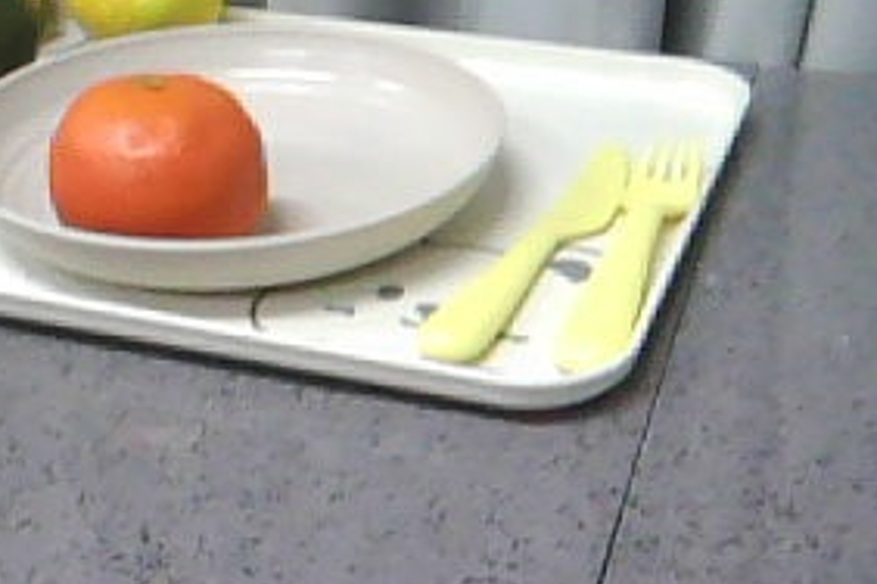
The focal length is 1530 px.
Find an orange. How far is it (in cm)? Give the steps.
Pixel: (153, 153)
Opposite edges: (51, 156), (262, 156)
Size in pixels = 262 − 51 = 211 px
Physical size ≈ 6.8 cm
Distance = focal length × physical size / size in pixels = 1530 × 6.8 / 211 = 49.3 cm
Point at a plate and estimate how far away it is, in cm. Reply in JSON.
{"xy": [384, 132], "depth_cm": 62.0}
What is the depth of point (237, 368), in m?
0.479
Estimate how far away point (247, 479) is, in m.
0.429
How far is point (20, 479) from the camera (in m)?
0.430
